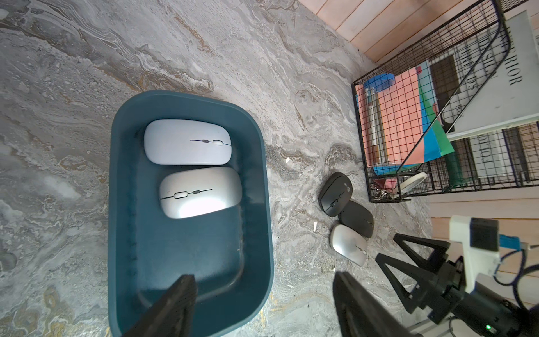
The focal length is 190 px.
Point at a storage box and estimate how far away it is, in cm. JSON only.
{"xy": [253, 180], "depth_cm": 27.2}
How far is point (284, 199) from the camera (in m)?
0.34
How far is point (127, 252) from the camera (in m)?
0.20
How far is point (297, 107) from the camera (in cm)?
39.1
